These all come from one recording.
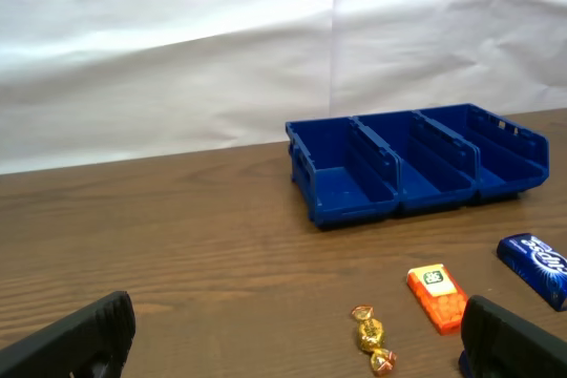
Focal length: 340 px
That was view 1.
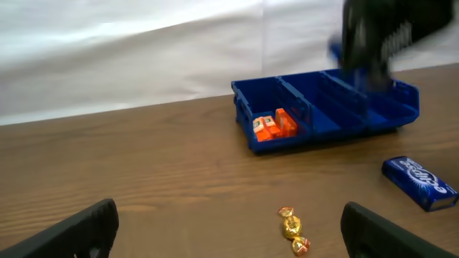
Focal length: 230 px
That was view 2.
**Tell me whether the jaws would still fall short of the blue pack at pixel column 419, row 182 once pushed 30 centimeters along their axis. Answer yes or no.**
No

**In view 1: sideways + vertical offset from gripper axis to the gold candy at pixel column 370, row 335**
5.6 centimeters to the right / 14.8 centimeters down

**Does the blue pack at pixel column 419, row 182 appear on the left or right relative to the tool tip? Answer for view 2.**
Right

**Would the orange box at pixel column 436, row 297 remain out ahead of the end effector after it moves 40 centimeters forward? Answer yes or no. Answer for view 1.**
No

